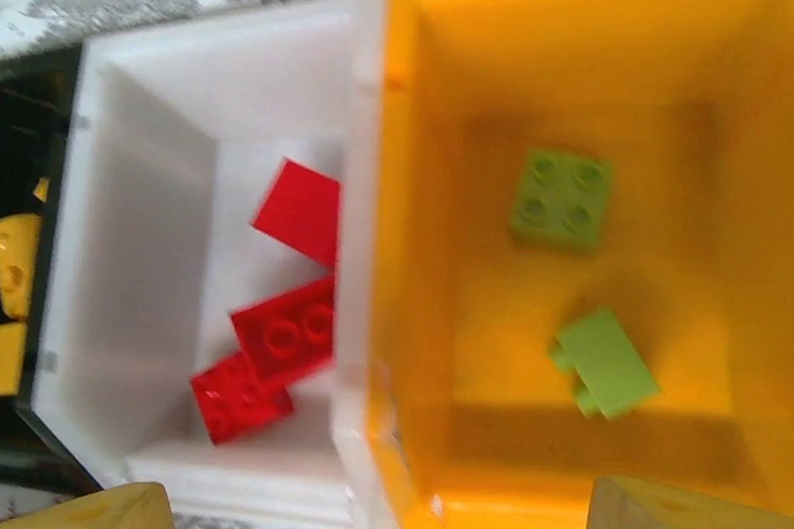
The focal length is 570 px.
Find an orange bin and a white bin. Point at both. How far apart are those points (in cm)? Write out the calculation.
Orange bin: at (680, 62), depth ≈ 19.4 cm
White bin: at (191, 112), depth ≈ 25.0 cm
Gap in the image plane ≈ 18.5 cm
Depth gap = 25.0 − 19.4 = 5.6 cm
Total distance = √(gap in the image plane² + depth gap²) = √(18.5² + 5.6²) = 19.3 cm
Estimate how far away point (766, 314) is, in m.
0.169
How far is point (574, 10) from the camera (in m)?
0.173
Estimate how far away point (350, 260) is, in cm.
16.9
